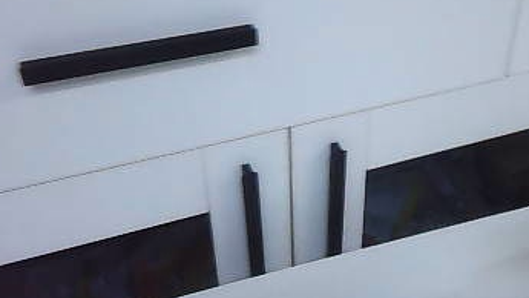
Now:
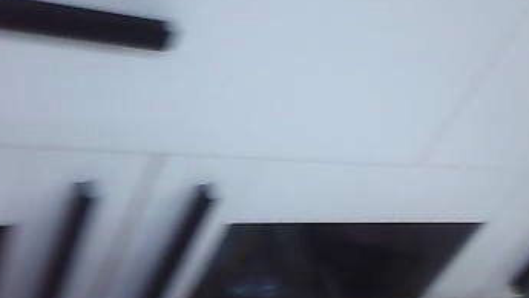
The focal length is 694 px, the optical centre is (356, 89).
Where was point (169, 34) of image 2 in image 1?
[256, 31]
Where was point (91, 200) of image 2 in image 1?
[257, 176]
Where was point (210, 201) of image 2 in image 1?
[345, 154]
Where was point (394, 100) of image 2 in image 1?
[455, 27]
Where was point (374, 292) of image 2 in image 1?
[522, 203]
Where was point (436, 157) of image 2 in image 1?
[518, 64]
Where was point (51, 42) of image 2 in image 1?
[178, 66]
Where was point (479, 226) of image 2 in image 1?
out of view
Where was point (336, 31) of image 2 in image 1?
out of view
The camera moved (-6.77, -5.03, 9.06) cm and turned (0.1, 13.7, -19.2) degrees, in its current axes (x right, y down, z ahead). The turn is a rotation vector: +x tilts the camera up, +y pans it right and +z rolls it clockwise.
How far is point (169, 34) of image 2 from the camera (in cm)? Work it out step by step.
Same point in image 1: (256, 31)
Lens distortion: small
With the camera's turn undone = (256, 31) rotated by (-0.1, -13.7, 19.2) degrees = (107, -32)
Shift in y = -32 - 34 = -66 px
Pixels from centre = -32 - 89 = -121 px
Depth = (focal length · move down - pixels from centre · move ahead) / shift = (694 · (-5.03) - (-121) · 9.06) / (-66) = (-3490.82 - (-1096.26)) / (-66) = -2394.56 / (-66) = 36.3 cm
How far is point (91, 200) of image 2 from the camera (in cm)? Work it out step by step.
Same point in image 1: (257, 176)
Lens distortion: small
With the camera's turn undone = (257, 176) rotated by (-0.1, -13.7, 19.2) degrees = (55, 114)
Shift in y = 114 - 200 = -86 px
Pixels from centre = 114 - 89 = 25 px
Depth = (focal length · move down - pixels from centre · move ahead) / shift = (694 · (-5.03) - 25 · 9.06) / (-86) = (-3490.82 - 226.5) / (-86) = -3717.32 / (-86) = 43.2 cm
